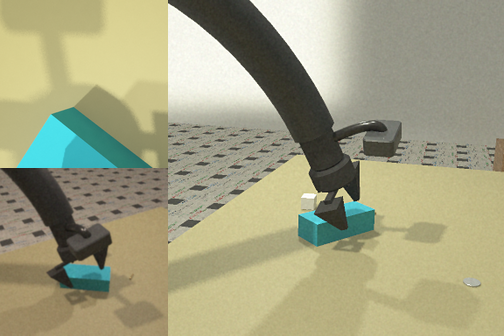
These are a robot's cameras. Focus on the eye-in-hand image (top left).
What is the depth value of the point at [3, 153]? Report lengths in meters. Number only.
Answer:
0.167
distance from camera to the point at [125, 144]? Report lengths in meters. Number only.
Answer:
0.138
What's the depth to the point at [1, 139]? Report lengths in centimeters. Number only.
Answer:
16.7
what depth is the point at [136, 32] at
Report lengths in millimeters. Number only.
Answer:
135
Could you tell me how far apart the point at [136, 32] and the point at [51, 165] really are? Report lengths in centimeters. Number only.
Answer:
9.0
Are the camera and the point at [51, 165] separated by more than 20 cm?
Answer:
no
